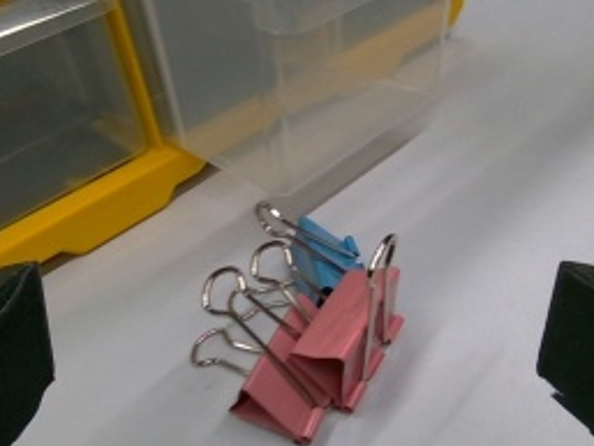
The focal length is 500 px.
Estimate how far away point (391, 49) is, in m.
0.212
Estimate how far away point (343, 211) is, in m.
0.235
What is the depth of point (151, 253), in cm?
23.3
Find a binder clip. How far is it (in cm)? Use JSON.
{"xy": [338, 352], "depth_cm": 14.4}
